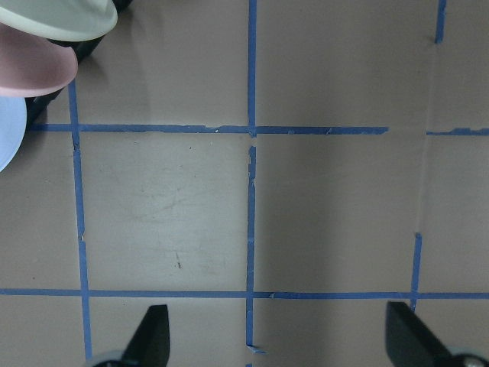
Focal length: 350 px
Q1. How far ahead along the tool axis is the plate at [75, 21] from the TCP? Measure in mm. Answer in JSON.
A1. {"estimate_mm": 181}

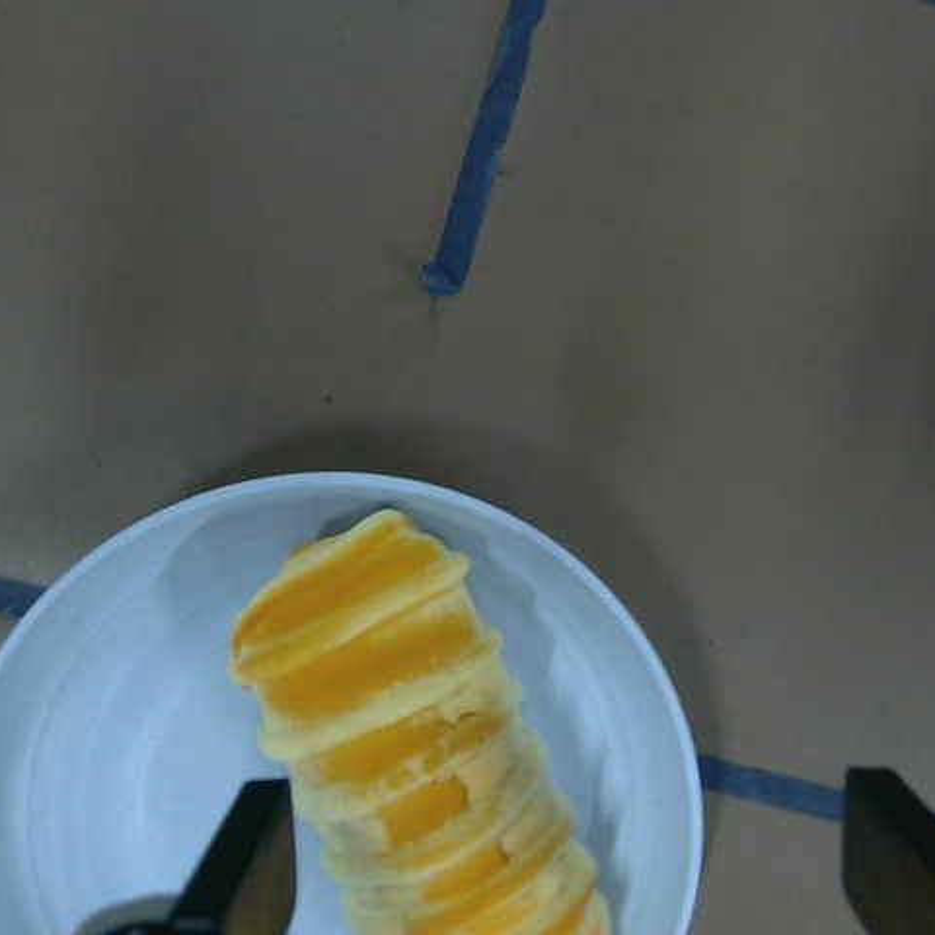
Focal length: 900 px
Q2. How far ahead along the tool axis is the plate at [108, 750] from the TCP? Measure in mm. Answer in JSON.
A2. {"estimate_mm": 91}

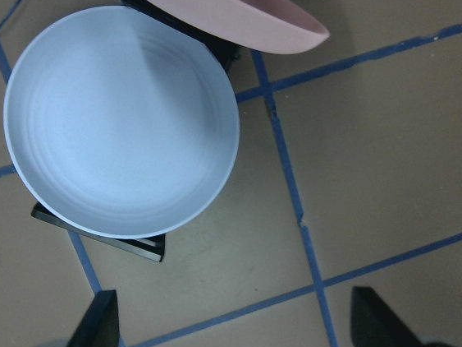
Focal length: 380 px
Q3. How far ahead along the tool axis is the plate at [121, 119] from the TCP? Measure in mm. Answer in JSON.
A3. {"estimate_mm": 194}

